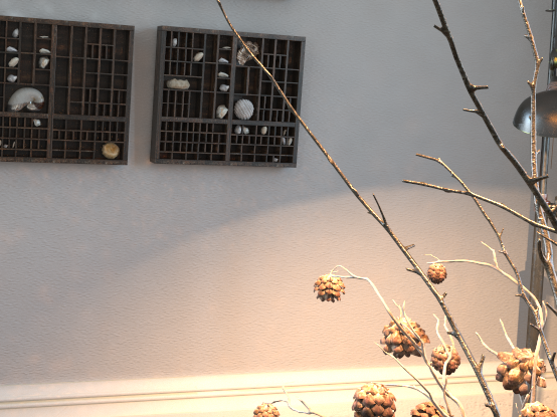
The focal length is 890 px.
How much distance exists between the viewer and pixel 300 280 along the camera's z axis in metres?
2.96

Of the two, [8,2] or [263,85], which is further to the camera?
[263,85]

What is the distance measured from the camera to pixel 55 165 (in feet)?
8.58

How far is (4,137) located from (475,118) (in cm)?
161

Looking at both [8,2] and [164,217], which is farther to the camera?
[164,217]

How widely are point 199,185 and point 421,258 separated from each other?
849 millimetres

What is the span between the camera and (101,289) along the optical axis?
8.89ft

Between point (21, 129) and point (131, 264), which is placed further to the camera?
point (131, 264)

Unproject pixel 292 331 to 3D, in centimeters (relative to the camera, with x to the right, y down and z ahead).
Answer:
(4, 40, 297)

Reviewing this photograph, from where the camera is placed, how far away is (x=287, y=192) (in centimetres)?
291

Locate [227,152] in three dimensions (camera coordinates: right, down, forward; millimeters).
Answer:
(-158, -175, 2756)

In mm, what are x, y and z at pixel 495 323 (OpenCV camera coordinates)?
(771, 408, 3275)

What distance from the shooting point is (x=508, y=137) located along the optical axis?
126 inches

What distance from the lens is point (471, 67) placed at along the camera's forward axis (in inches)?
123

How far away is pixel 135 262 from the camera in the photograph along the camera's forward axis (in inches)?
108

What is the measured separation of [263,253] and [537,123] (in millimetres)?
1397

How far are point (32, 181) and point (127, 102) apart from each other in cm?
36

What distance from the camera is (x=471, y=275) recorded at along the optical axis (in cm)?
321

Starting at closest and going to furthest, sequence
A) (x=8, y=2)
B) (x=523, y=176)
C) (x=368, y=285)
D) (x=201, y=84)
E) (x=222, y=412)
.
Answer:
1. (x=523, y=176)
2. (x=8, y=2)
3. (x=201, y=84)
4. (x=222, y=412)
5. (x=368, y=285)

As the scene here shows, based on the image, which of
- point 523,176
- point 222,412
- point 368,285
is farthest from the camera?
point 368,285

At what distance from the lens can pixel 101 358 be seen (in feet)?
8.97

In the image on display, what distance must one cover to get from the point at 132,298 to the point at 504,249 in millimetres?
2118

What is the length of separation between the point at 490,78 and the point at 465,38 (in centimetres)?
17
